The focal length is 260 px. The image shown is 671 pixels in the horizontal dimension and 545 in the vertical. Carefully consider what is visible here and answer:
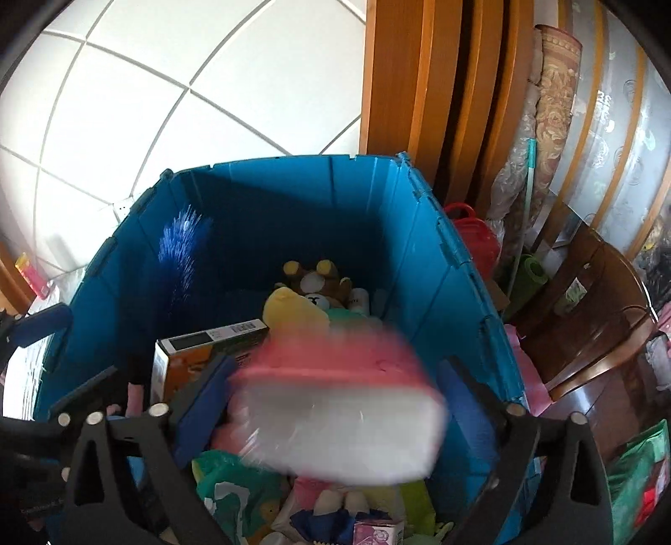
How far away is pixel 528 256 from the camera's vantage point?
95.1 centimetres

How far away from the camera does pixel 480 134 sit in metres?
0.56

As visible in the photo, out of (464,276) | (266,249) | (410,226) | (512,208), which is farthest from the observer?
(512,208)

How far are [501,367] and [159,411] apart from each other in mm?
184

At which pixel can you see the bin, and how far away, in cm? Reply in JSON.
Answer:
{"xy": [432, 294], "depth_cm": 24.6}

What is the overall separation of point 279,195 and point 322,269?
0.15 metres

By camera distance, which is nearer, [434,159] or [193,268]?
[193,268]

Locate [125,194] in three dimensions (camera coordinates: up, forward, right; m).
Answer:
(0.267, 0.550, -0.632)

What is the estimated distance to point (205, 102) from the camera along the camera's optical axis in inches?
18.36

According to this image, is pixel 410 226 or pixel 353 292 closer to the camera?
pixel 410 226

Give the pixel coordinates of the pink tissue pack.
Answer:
[336, 410]

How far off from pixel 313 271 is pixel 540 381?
0.86 meters

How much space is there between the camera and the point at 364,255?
48.3 cm

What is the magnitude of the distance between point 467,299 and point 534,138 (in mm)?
877

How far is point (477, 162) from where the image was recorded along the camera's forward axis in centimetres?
67.3

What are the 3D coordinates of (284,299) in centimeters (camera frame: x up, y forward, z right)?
(-1.9, 29.6, -5.9)

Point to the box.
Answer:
[210,349]

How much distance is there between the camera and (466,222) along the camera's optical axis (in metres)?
0.63

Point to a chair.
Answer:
(588,335)

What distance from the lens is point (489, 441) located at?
6.0 centimetres

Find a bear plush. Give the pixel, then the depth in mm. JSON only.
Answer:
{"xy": [312, 279], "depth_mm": 466}

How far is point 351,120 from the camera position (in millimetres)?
611
